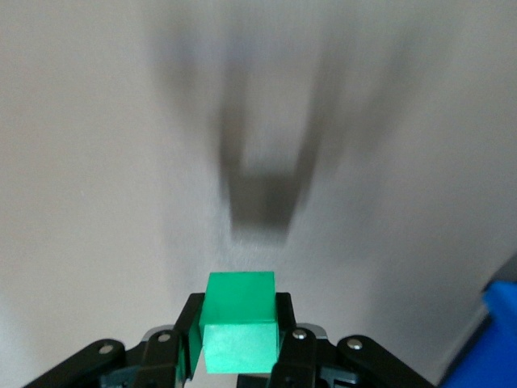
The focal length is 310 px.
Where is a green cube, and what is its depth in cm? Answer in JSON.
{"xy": [237, 322], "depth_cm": 13.5}
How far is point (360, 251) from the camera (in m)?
0.210
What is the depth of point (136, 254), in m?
0.221
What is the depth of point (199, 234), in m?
0.210
